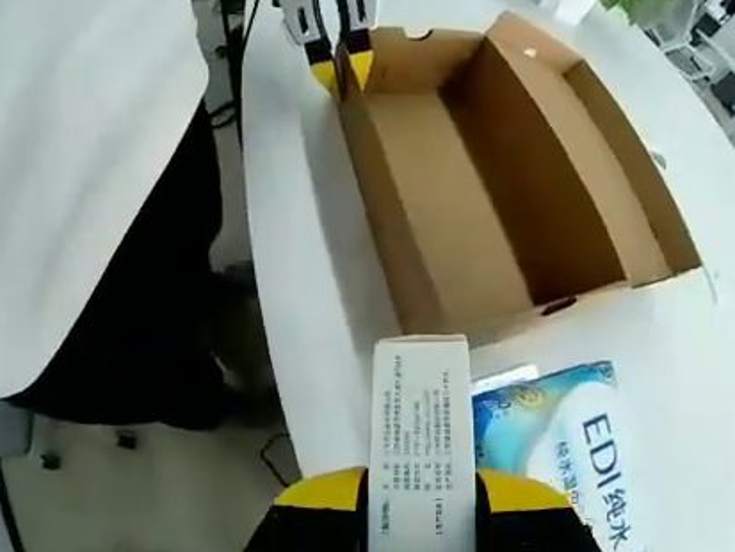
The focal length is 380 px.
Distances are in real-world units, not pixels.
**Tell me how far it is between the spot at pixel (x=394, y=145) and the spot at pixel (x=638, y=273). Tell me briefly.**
It's about 9.9 in.

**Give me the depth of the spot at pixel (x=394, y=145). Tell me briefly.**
Looks like 13.8 in.

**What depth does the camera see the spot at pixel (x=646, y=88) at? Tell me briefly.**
Estimated at 22.7 in.

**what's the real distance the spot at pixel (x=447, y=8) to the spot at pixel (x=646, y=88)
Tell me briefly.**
The distance is about 18.7 in.

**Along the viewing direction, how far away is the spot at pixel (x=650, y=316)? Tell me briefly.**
Estimated at 13.0 in.

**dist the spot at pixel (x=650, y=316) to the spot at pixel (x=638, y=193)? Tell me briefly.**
My estimate is 5.5 in.

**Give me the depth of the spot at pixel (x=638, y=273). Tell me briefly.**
The depth is 9.8 in.

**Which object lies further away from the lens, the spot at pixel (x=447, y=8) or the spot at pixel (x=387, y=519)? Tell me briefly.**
My answer is the spot at pixel (x=447, y=8).

